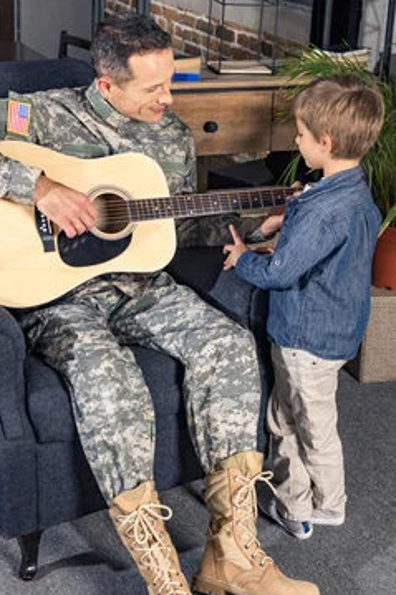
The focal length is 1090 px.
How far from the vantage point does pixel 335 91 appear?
2.29 meters

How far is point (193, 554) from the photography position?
247 cm

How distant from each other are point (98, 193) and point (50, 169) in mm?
121

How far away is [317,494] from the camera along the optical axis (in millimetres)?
2572

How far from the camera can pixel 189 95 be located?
11.0 feet

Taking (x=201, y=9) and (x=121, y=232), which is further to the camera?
(x=201, y=9)

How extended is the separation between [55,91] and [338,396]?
4.02 feet

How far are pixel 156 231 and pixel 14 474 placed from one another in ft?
2.14

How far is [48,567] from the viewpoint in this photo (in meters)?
2.41

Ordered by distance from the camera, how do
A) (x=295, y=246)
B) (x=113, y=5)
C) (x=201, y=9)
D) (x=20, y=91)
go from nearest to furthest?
(x=295, y=246)
(x=20, y=91)
(x=201, y=9)
(x=113, y=5)

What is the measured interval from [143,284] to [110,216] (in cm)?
19

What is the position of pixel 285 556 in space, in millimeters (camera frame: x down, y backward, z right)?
(577, -2478, 197)

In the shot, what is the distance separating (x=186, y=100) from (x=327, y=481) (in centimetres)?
135

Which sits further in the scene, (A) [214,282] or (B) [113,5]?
(B) [113,5]

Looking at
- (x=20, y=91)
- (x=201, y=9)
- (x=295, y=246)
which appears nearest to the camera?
(x=295, y=246)

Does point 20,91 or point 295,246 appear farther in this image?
point 20,91

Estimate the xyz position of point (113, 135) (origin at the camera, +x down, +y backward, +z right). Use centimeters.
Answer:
(-39, -261, -20)

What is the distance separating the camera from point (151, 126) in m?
2.66

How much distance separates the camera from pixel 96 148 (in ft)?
8.48

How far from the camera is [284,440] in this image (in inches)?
101

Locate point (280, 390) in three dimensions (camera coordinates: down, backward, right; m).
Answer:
(0.21, -2.52, 0.19)

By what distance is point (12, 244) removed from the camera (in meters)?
2.43

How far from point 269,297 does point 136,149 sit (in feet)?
1.58
